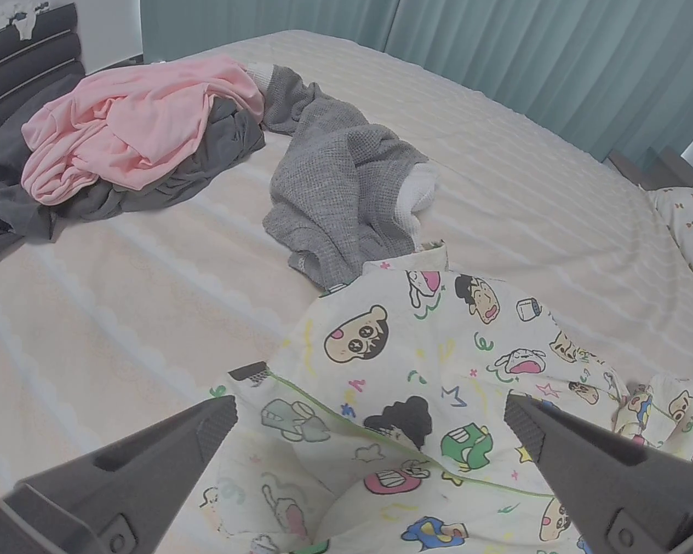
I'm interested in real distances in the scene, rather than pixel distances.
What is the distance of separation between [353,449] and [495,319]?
0.164m

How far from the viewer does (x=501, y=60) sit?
951 mm

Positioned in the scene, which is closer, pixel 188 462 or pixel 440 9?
pixel 188 462

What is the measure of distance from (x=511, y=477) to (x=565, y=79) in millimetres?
1537

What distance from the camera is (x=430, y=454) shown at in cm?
18.1

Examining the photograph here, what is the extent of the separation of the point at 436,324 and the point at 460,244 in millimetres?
155

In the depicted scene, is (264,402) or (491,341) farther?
(491,341)

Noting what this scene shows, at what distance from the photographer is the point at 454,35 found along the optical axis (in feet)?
3.103

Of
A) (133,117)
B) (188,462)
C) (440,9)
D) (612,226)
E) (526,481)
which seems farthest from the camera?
(440,9)

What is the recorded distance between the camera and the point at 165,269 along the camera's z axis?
234 mm

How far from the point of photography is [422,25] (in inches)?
37.61

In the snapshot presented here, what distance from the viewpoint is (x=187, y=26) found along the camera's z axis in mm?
1230

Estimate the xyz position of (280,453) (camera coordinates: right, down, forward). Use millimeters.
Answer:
(-46, 119, 173)

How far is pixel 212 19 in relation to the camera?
118.3 centimetres

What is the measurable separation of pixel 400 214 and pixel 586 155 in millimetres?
1120

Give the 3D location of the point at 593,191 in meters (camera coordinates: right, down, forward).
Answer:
(0.680, -0.231, 0.594)

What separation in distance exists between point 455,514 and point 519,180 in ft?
1.825

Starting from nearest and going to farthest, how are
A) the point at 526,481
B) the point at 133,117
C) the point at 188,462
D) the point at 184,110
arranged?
the point at 188,462, the point at 526,481, the point at 133,117, the point at 184,110

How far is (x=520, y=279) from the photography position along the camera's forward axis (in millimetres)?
315

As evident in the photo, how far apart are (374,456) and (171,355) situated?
165 mm

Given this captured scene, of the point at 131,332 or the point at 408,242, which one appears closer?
the point at 131,332

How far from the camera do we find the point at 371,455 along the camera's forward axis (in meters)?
0.178

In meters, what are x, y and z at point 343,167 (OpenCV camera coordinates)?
(-0.003, -0.093, 0.232)
